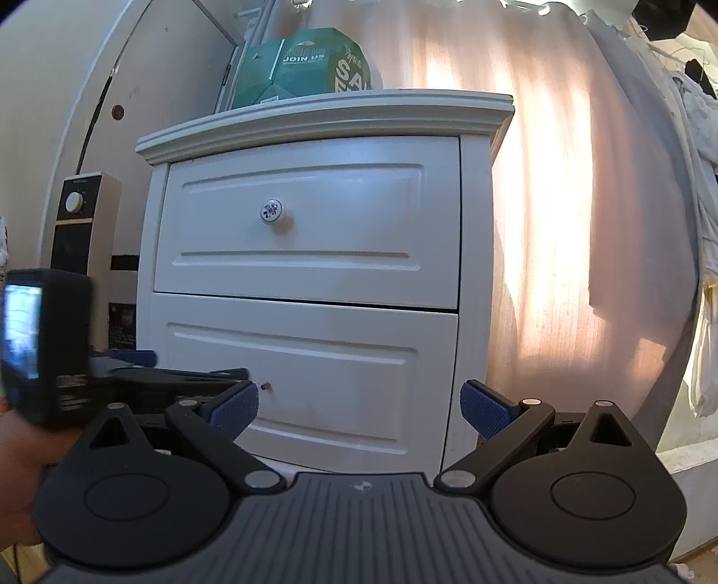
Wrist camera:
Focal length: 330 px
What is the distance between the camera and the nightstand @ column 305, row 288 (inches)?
It's 14.0 in away.

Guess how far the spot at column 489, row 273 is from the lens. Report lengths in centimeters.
It's 31.7 cm away.

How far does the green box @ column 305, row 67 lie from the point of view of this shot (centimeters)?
Roughly 39.5 cm.

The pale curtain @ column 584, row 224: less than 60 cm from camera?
No.

